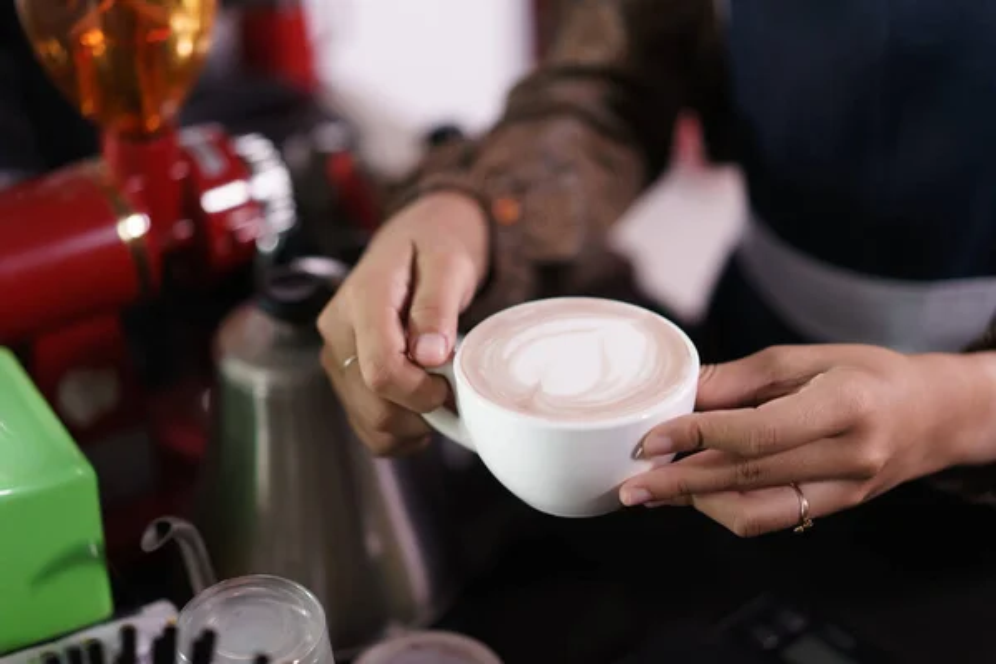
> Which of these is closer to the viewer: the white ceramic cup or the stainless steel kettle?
white ceramic cup
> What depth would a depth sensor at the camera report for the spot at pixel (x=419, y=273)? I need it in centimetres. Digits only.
77.2
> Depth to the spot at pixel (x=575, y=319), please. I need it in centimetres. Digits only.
70.8
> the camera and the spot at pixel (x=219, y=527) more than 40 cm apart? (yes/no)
yes
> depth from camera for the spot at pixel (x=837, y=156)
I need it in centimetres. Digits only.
98.3
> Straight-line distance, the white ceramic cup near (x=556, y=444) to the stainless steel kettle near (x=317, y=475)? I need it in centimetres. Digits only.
16.7
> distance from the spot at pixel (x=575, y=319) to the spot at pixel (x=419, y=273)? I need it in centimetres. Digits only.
10.1
